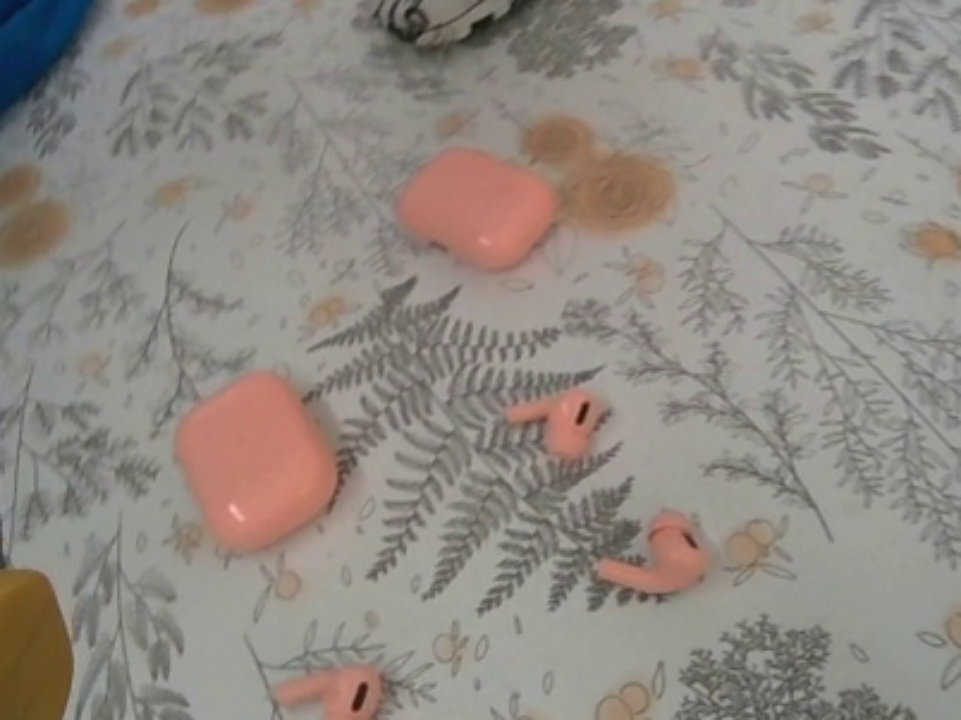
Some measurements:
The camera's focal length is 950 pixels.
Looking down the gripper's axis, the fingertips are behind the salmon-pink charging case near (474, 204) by 0.264 metres.
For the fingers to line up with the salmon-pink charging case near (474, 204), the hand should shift 0.023 metres to the left.
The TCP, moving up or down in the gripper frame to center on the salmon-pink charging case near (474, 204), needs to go 0.062 metres down.
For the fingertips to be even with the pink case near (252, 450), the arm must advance 0.180 metres.
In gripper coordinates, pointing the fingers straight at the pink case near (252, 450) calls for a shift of 0.092 metres to the left and 0.114 metres down.
